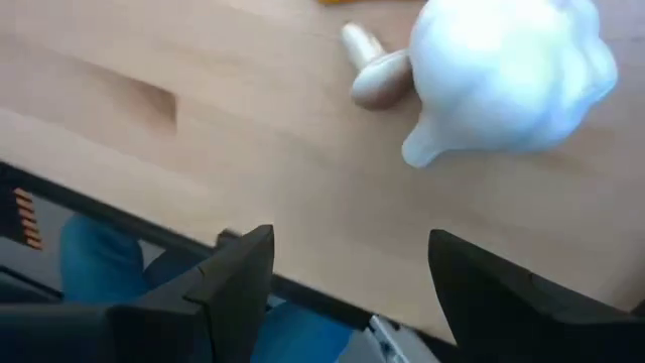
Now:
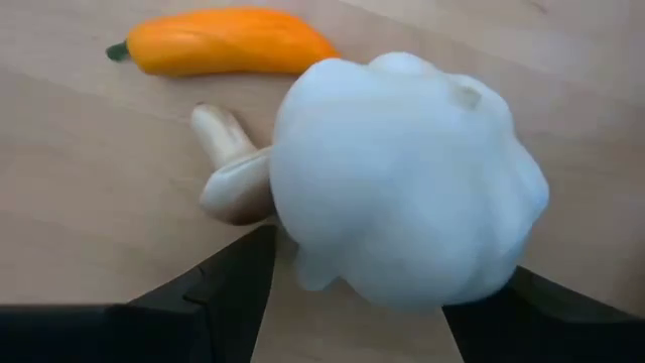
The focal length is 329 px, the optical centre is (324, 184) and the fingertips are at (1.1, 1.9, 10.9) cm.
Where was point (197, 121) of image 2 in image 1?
[346, 34]
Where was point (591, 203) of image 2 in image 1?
out of view
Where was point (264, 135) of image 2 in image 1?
[396, 45]
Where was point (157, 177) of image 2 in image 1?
[313, 83]
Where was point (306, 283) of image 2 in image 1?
[414, 158]
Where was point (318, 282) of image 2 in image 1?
[425, 154]
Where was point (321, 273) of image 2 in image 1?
[430, 141]
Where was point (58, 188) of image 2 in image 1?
[243, 87]
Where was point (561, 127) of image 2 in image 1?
out of view
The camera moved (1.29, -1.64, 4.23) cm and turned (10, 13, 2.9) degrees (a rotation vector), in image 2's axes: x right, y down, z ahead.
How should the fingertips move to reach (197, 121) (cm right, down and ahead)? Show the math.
In image 1: (346, 34)
Lens distortion: small
Without the rotation = (346, 34) rotated by (-10, -13, -2.9) degrees = (266, 99)
Disparity in x = 266 - 197 = 69 px
Pixels from centre = 266 - 324 = -58 px
Depth = (focal length × move right - pixels from centre × move ahead) / disparity = (329 × 1.29 - (-58) × 4.23) / 69 = (424.41 - (-245.34)) / 69 = 669.75 / 69 = 9.7 cm
Right of the camera = (x - centre x) × depth / focal length = (197 - 324) × 9.7 / 329 = -3.7 cm
Down from the camera = (y - centre y) × depth / focal length = (121 - 184) × 9.7 / 329 = -1.9 cm
Offset = (right, down, depth) - fingertips = (-3.7, -1.9, 9.7) - (1.1, 1.9, 10.9) = (-4.8, -3.8, -1.2) cm
Between the fingers? no
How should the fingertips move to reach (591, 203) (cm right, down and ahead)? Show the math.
In image 1: out of view, so can't triangulate
Depth ≈ 10.4 cm
Right of the camera ≈ 8.6 cm
Down from the camera ≈ 0.6 cm
Offset = (right, down, depth) - fingertips = (8.6, 0.6, 10.4) - (1.1, 1.9, 10.9) = (7.5, -1.3, -0.5) cm
Between the fingers? no
